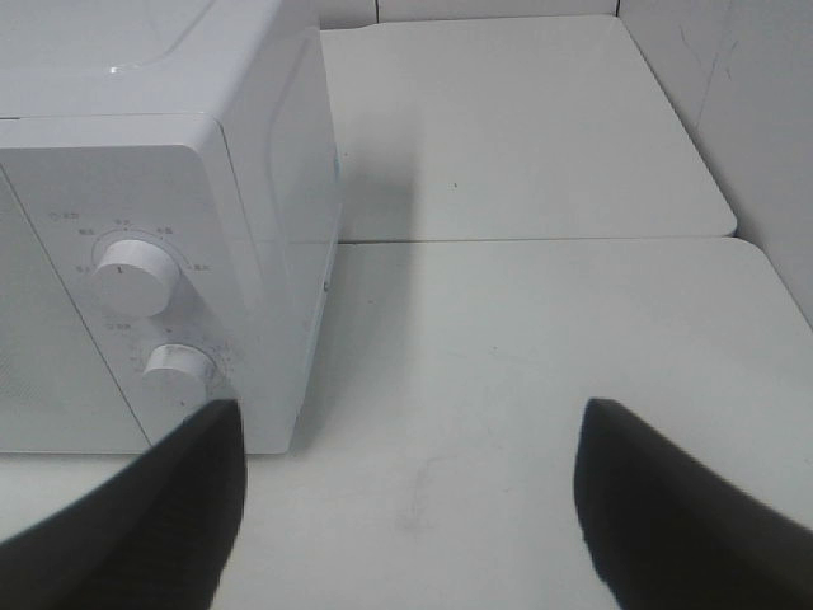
Input: how far left or right do the fingers have to go to be in line with the white microwave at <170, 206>
(in cm) Count right as positive.
Output: -10.6
Input: How far to the left or right of where the gripper is pointing is the knob at <136, 276> in cm? Positive means right.
Output: -12.5
Input: The white microwave — how far ahead of the fingertips along the approach axis in cm?
Output: 19.1
